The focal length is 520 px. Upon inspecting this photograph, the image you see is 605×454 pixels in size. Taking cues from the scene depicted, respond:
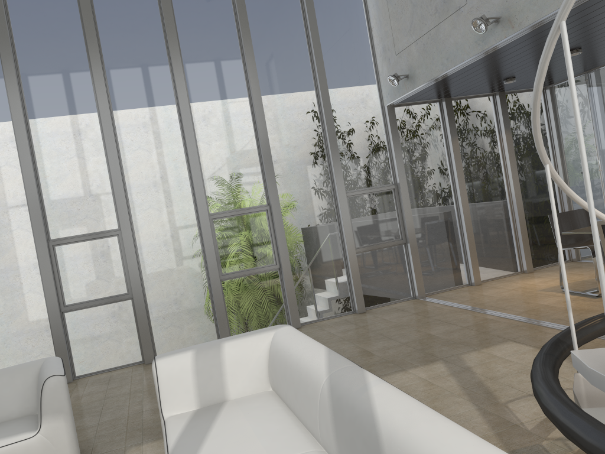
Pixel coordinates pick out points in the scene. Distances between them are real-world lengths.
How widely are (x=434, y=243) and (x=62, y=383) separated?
212 inches

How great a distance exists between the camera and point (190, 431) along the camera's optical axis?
2.82m

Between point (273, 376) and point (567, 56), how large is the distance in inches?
93.4

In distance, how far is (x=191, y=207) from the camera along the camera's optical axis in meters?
6.46

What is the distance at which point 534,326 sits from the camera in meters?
5.02

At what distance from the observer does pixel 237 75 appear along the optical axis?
6661mm

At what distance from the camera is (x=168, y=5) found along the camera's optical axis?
20.7ft

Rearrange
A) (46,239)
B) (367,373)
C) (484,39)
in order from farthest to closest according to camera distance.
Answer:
(46,239) → (484,39) → (367,373)

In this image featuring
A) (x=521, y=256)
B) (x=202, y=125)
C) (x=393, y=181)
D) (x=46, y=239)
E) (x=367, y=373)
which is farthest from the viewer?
(x=521, y=256)

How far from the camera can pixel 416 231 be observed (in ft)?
24.1

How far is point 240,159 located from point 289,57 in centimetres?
152

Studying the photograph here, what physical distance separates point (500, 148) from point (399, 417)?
6792 mm

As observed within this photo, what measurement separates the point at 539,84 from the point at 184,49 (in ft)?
18.1

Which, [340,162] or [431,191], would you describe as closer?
[340,162]

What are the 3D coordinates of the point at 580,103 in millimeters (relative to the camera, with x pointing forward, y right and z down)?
(7432, 3943, -1756)

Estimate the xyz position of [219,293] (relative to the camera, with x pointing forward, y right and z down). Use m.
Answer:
(6.42, -1.02, 0.81)

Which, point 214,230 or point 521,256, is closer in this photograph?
point 214,230

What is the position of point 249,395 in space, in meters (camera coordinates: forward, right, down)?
(3.28, -0.33, 1.05)

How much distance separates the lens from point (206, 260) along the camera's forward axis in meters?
6.45

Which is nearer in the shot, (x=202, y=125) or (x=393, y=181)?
(x=202, y=125)

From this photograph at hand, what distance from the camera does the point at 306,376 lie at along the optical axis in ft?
8.51

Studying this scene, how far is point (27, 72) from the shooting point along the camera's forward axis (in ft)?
19.6

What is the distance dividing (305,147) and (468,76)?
7.14 ft
